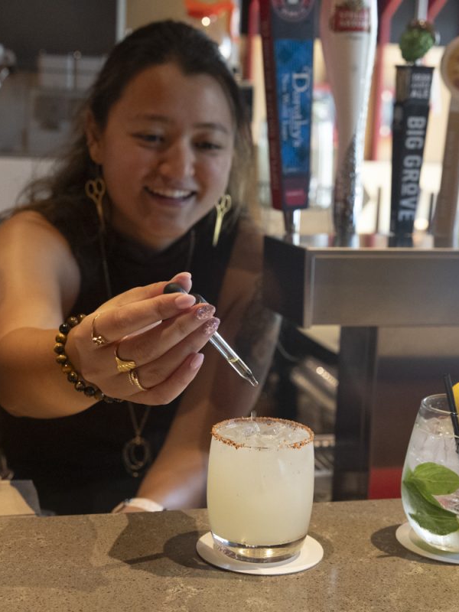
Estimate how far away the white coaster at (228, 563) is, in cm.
78.3
